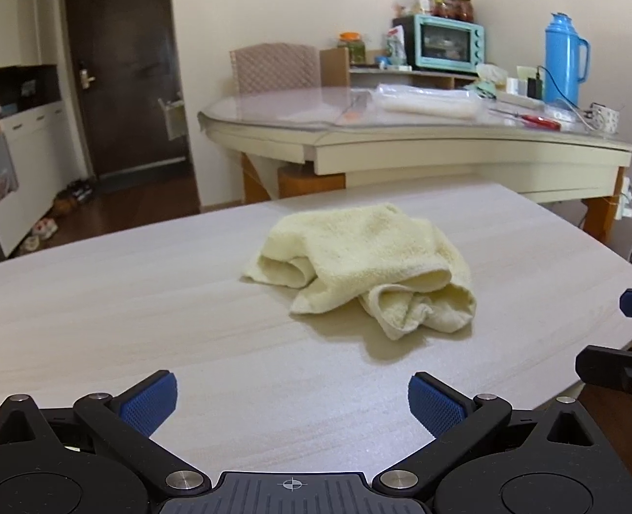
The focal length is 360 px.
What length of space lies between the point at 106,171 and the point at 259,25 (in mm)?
2243

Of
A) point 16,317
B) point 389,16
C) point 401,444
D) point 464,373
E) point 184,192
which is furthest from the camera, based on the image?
point 184,192

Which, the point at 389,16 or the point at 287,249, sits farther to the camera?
the point at 389,16

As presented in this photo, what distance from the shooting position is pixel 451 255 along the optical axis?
12.24 inches

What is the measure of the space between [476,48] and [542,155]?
4.882ft

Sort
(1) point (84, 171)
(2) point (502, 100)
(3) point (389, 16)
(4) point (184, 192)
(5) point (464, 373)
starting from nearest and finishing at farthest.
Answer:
1. (5) point (464, 373)
2. (2) point (502, 100)
3. (3) point (389, 16)
4. (4) point (184, 192)
5. (1) point (84, 171)

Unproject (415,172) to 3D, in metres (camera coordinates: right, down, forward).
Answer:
(0.156, -0.132, 0.544)

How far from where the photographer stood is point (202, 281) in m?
0.32

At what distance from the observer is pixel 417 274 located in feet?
0.81

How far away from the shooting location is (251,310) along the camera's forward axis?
0.28 meters

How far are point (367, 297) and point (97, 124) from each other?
3529mm

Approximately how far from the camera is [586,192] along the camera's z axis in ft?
2.36

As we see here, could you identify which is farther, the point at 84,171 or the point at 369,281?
the point at 84,171

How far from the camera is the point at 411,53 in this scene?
1.63m

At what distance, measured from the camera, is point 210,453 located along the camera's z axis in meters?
0.17

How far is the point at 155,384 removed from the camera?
116 millimetres

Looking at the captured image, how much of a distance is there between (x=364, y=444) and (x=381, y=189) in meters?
0.39

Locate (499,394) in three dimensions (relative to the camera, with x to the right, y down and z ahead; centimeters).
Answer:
(11.7, 8.3, 19.7)

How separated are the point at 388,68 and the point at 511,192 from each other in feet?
4.87

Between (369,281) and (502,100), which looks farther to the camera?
(502,100)

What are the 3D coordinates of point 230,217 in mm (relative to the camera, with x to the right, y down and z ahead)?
(-107, -50, 449)

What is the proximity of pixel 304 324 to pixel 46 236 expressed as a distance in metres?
2.43

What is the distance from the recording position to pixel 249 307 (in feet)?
0.94
